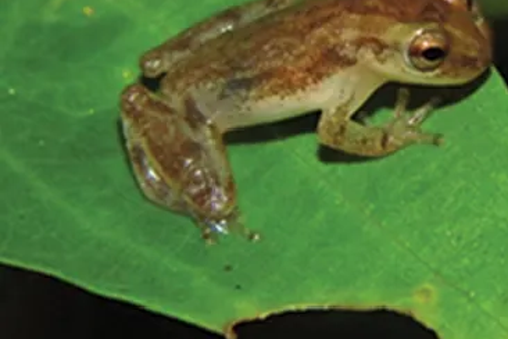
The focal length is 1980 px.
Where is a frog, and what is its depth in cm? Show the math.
Pixel: (293, 82)
Endpoints: (127, 149), (479, 10)
Apparent size = √((479 - 127)² + (149 - 10)²) = 378 px
True size ≈ 2.2 cm
Distance = focal length · true size / apparent size = 1980 · 2.2 / 378 = 11.5 cm
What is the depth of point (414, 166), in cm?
10.5
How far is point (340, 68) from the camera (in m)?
0.117
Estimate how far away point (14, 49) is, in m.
0.110
